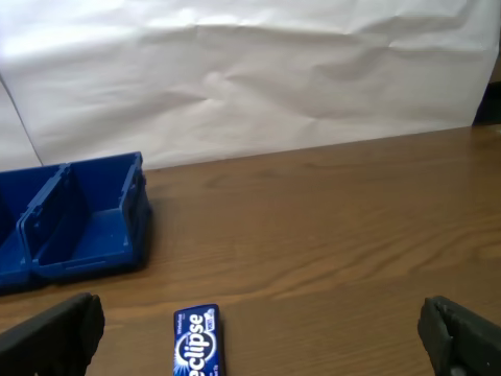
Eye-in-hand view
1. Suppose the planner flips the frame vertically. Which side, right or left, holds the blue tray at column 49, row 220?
Left
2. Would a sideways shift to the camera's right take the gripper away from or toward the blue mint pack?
Away from
